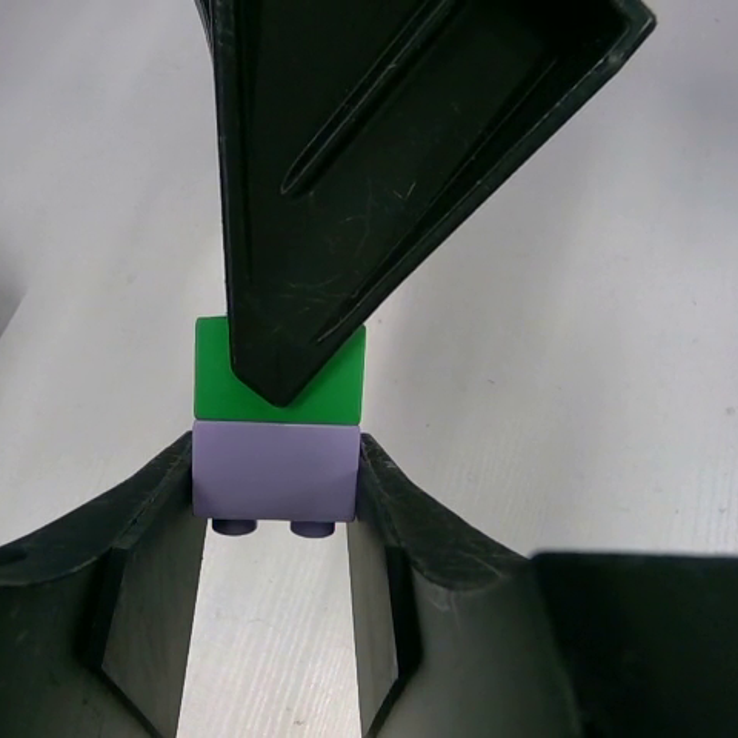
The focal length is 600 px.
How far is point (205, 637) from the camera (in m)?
0.29
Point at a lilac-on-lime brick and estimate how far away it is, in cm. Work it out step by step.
Location: (257, 469)
Opposite edges: (193, 469), (356, 475)
Size in pixels = √((356 − 193)² + (475 − 469)²) = 163 px
True size ≈ 3.0 cm
Depth = focal length × true size / size in pixels = 600 × 3.0 / 163 = 11.0 cm
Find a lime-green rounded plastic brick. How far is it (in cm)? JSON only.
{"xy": [328, 400], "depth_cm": 11.1}
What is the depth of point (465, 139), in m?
0.10
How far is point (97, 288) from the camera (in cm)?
33.7
